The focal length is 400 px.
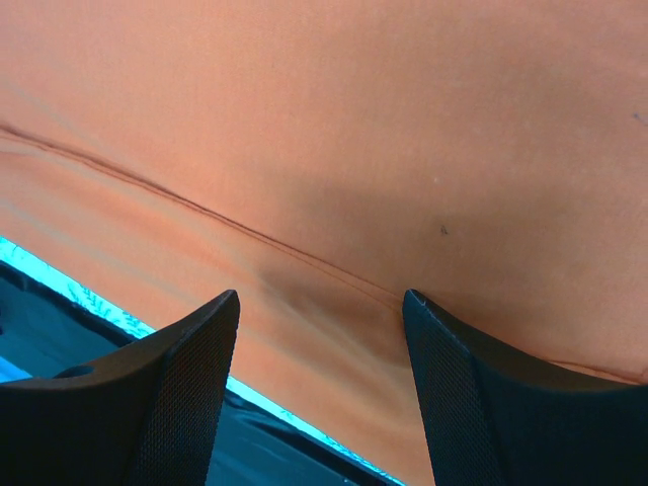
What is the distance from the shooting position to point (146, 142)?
7.15 inches

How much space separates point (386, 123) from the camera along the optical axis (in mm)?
128

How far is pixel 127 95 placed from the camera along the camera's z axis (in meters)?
0.175

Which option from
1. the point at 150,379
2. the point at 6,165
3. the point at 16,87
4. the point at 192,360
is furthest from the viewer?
the point at 6,165

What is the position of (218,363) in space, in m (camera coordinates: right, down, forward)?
(-0.032, 0.035, 0.121)

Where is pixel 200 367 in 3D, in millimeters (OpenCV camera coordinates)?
(-32, 31, 104)

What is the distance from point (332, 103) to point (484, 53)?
0.048 metres

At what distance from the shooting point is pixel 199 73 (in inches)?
6.01

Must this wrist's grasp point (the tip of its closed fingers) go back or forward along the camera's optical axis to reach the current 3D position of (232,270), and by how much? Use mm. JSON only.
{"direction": "forward", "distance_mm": 41}

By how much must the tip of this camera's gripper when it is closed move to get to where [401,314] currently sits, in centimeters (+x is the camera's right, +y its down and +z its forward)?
(3.1, 0.7, 0.6)

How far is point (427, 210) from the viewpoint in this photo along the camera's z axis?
0.133 meters

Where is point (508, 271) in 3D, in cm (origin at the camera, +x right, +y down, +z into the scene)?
(6.0, 0.8, 12.9)

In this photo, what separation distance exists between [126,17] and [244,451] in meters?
0.253

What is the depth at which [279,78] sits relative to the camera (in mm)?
138

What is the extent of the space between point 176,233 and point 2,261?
0.229 metres

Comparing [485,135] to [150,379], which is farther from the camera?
[485,135]

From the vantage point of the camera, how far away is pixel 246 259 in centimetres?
18.2

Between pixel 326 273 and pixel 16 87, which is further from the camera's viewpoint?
pixel 16 87

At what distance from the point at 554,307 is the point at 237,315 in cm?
10.7

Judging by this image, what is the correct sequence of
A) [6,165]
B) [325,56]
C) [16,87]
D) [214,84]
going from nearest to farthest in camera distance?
[325,56] < [214,84] < [16,87] < [6,165]

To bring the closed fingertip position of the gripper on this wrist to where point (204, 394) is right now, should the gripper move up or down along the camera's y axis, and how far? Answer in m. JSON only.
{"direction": "down", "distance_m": 0.020}

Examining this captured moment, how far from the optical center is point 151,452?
76mm

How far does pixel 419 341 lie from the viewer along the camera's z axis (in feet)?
0.417

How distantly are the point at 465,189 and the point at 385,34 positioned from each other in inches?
2.07

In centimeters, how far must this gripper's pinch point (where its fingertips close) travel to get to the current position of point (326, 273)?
1.7

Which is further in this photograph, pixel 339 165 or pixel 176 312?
pixel 176 312

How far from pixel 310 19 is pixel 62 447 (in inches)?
4.98
